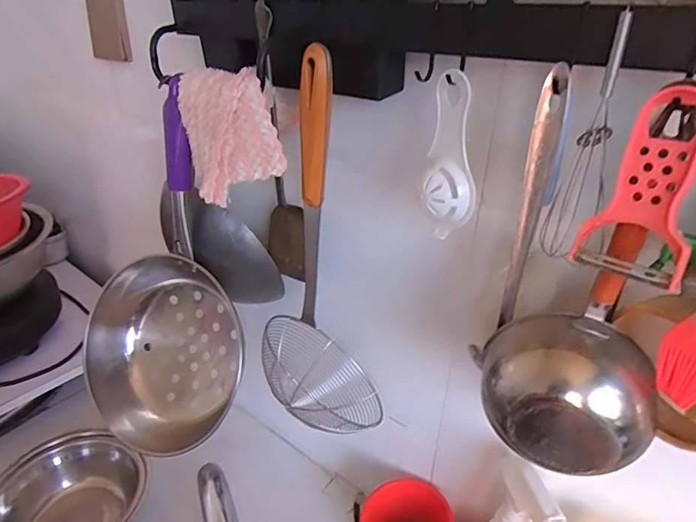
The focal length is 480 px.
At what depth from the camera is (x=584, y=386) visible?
312 millimetres

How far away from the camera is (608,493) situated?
0.457 metres

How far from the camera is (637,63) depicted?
0.273 m

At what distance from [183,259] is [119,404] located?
0.584ft

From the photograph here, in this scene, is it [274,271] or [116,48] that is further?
[116,48]

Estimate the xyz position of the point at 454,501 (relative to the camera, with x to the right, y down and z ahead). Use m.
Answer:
(0.122, 0.281, 0.567)

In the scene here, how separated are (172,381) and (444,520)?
35.8 centimetres

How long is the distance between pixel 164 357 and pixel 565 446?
468 mm

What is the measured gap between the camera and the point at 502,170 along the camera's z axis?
0.402m

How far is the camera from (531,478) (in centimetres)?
43.0

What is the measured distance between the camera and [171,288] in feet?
1.871

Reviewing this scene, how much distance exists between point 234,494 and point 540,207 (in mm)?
691

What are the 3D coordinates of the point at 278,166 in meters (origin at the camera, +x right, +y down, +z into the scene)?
(-0.062, -0.083, 0.414)

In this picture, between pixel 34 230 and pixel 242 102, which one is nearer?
pixel 242 102

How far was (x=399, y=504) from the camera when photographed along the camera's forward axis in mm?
577

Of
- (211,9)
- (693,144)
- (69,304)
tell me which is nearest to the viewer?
(693,144)

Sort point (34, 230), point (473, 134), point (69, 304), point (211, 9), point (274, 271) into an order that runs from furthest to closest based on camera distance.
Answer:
point (69, 304) → point (34, 230) → point (274, 271) → point (211, 9) → point (473, 134)

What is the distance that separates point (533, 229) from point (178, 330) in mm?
442

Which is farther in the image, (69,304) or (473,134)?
(69,304)

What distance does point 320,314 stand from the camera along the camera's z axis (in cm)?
54.2

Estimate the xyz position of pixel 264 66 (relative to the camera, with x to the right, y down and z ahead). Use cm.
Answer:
(-7.0, -16.1, 39.1)

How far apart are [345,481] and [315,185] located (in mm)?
491

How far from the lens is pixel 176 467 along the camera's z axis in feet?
2.497
